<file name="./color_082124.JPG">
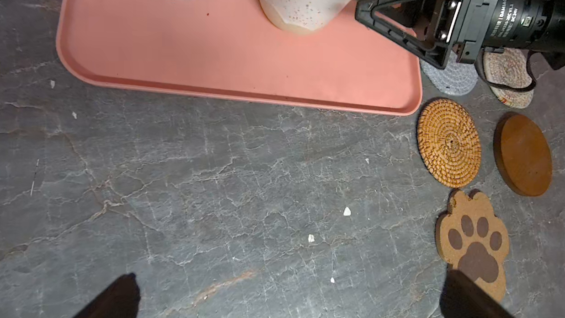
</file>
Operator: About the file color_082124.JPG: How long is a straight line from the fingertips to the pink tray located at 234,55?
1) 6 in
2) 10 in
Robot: 2) 10 in
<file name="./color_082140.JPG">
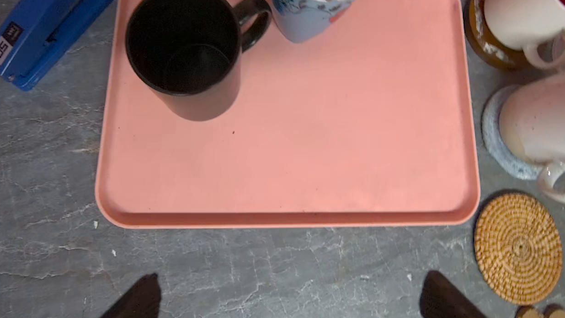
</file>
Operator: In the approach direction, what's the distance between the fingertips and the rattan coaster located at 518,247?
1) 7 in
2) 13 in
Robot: 1) 7 in
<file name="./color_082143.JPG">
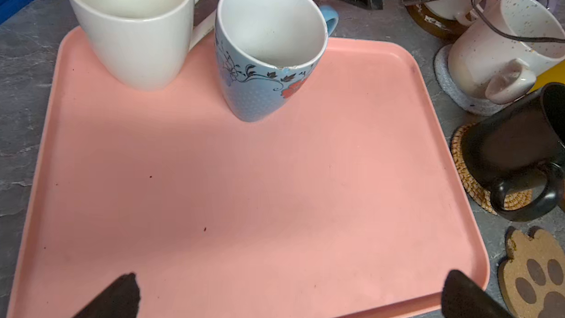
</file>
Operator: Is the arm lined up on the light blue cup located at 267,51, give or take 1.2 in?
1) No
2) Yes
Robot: 2) Yes
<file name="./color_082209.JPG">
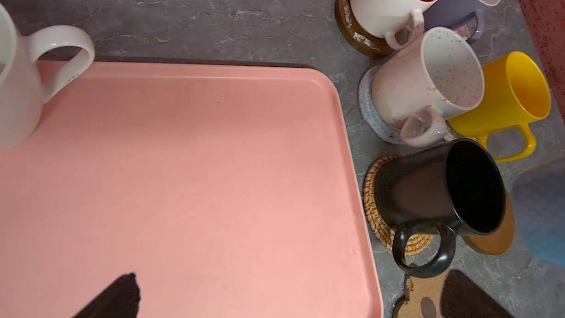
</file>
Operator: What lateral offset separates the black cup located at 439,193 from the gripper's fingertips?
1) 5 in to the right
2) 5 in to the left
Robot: 1) 5 in to the right
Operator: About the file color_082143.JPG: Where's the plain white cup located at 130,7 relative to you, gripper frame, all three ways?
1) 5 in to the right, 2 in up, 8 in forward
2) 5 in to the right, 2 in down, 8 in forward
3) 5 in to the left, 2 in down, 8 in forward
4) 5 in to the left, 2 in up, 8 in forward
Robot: 4) 5 in to the left, 2 in up, 8 in forward
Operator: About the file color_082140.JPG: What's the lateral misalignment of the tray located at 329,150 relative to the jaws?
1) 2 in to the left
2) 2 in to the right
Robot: 2) 2 in to the right
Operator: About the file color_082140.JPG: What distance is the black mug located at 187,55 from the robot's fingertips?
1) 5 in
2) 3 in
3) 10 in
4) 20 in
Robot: 3) 10 in
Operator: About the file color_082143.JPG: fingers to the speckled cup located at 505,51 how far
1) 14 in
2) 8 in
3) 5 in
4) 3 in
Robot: 1) 14 in
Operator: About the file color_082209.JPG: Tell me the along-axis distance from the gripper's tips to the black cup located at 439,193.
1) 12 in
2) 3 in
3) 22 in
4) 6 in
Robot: 4) 6 in
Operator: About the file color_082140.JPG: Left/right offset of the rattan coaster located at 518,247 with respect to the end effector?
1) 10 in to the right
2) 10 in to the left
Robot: 1) 10 in to the right
